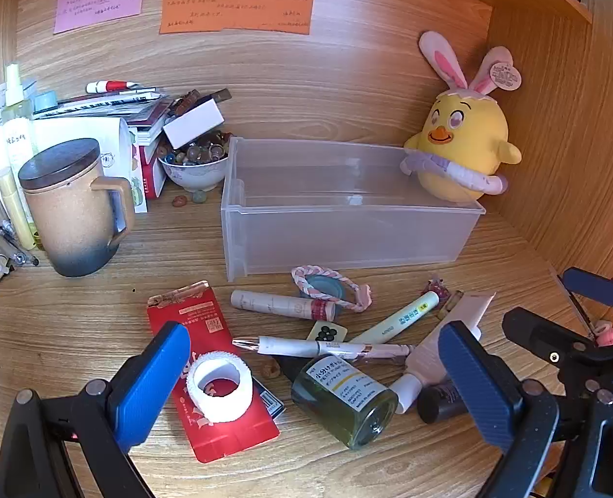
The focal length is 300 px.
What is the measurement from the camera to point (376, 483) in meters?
0.140

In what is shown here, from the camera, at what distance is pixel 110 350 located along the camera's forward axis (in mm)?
189

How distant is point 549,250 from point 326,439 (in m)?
0.397

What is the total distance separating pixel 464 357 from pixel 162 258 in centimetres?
27.5

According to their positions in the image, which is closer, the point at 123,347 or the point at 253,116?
the point at 123,347

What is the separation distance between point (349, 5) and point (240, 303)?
414 millimetres

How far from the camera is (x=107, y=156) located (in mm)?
244

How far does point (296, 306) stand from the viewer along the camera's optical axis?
0.219 m

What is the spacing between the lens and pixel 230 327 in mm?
227

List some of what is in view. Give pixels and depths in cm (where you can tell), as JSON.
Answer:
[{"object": "white pen", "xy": [315, 346], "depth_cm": 18.3}, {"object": "brown lidded mug", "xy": [71, 206], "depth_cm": 19.5}, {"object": "green glass bottle", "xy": [347, 401]}, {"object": "flat red packet", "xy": [238, 440], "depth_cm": 14.7}]

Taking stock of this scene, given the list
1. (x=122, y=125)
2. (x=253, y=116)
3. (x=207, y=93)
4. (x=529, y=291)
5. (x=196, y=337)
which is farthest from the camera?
(x=253, y=116)

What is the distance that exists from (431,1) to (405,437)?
55.4cm

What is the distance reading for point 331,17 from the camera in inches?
12.92

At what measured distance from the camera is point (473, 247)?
1.130 feet

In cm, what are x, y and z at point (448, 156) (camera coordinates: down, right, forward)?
(-12.7, 19.4, 36.4)

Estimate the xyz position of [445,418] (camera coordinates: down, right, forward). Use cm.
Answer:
(11.4, 9.2, 16.1)

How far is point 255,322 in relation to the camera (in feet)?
0.765

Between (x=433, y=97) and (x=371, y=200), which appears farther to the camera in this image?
(x=433, y=97)
